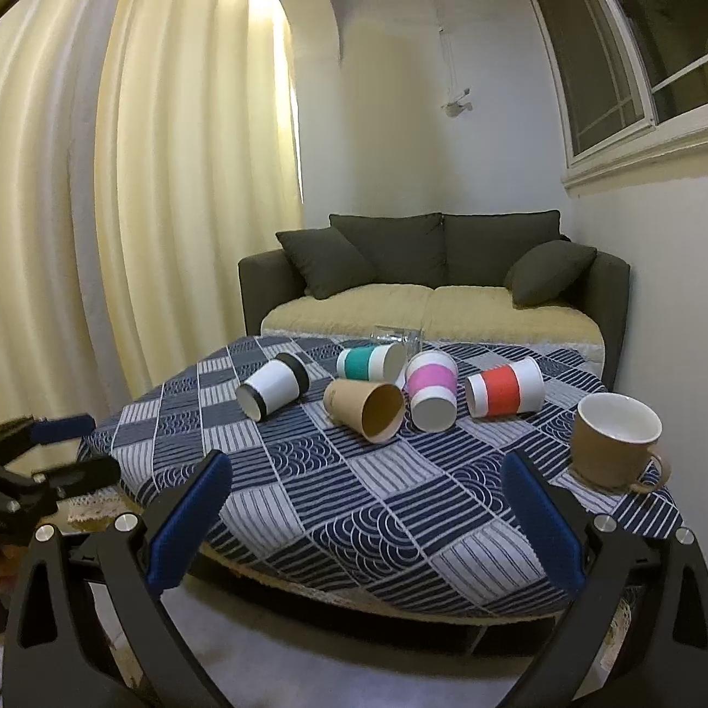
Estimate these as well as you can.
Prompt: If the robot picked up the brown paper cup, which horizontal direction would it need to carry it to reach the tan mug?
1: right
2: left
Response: 1

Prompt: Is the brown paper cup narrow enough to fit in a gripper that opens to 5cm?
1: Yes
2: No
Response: 2

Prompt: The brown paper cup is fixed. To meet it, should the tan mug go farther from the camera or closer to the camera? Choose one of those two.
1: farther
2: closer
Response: 1

